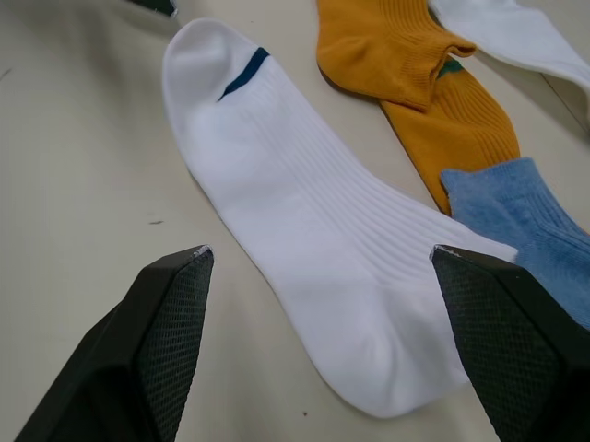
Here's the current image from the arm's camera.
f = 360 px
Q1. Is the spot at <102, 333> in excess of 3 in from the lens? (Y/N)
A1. N

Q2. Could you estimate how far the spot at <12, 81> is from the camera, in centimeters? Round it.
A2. 18 cm

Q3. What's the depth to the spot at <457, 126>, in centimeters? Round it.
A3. 21 cm

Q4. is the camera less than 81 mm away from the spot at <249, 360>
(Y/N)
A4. N

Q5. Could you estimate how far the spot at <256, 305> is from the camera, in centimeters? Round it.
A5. 16 cm

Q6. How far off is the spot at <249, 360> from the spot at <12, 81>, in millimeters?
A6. 182 mm

